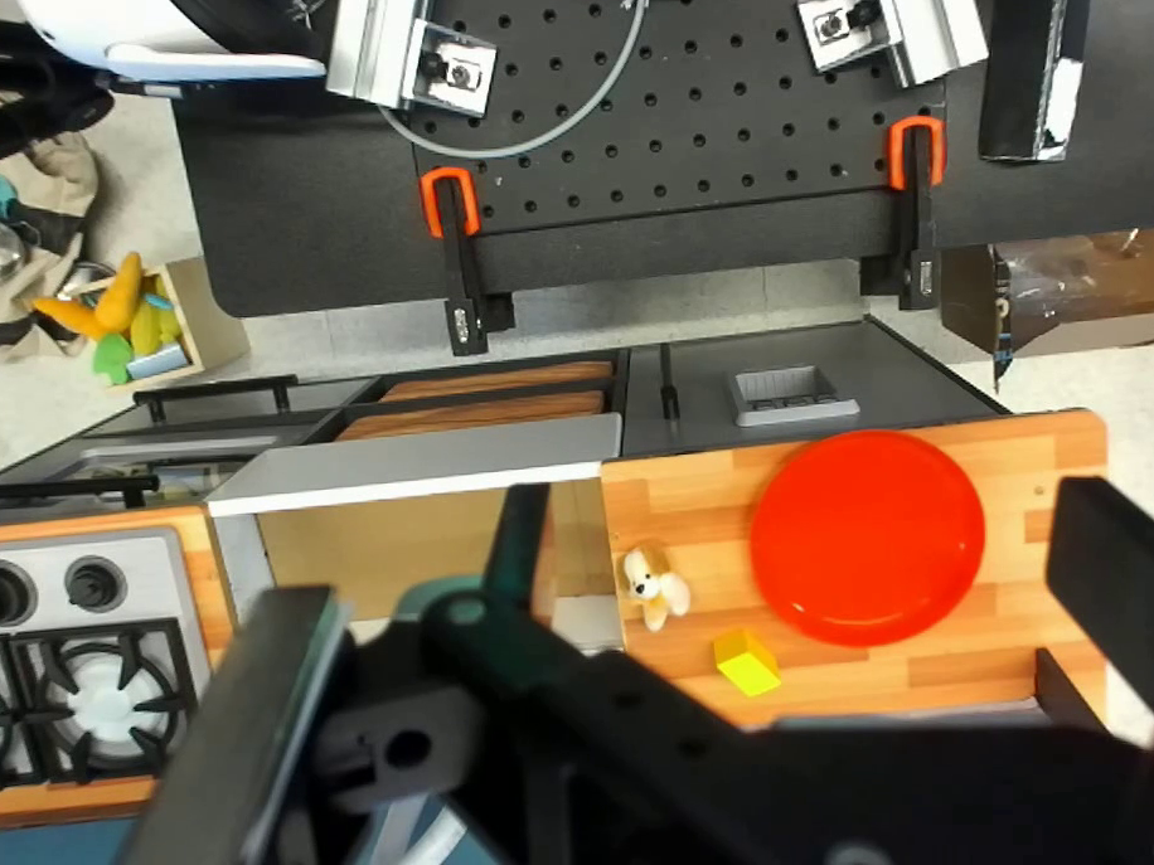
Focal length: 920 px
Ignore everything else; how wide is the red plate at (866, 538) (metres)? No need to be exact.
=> ~0.18 m
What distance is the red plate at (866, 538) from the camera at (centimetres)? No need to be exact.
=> ~72 cm
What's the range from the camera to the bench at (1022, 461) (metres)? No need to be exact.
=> ~0.71 m
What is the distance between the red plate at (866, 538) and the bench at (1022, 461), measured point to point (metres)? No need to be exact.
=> ~0.13 m
